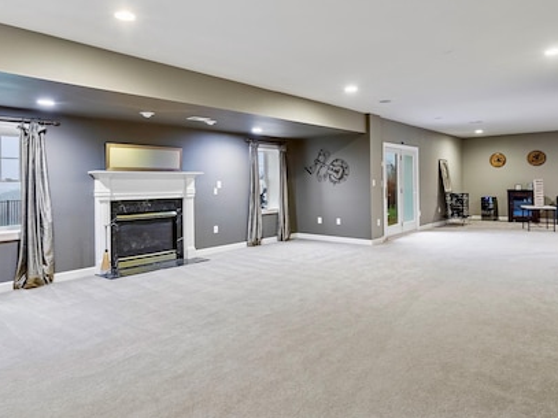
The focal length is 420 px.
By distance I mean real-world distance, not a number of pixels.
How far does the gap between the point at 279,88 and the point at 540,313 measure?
12.9 feet

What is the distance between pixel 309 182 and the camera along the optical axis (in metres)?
8.91

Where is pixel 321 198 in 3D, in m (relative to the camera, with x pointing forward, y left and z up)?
(8.74, -0.88, 0.25)

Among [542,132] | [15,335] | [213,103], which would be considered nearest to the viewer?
[15,335]

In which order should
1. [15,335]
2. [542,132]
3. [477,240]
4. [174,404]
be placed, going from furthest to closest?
[542,132], [477,240], [15,335], [174,404]

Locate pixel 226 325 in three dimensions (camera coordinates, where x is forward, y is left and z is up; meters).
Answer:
(3.72, 0.46, -1.01)

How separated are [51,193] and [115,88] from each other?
7.08 feet

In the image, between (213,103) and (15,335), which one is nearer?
(15,335)

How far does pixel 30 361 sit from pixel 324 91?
4657 millimetres

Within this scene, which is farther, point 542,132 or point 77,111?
point 542,132

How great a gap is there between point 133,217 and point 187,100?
92.8 inches

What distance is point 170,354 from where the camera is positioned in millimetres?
3127

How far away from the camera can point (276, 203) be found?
8.80m

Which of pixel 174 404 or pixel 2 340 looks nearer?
pixel 174 404

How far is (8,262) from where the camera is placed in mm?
4999

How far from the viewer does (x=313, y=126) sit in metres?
6.90

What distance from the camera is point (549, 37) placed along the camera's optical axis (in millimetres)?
3784

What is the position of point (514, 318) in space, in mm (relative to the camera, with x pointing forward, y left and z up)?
(3859, -2100, -966)

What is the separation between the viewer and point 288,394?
2550 millimetres

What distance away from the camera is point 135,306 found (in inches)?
170

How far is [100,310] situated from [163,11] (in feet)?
9.49

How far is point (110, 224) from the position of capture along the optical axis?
587cm

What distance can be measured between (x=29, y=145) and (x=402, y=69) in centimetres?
458
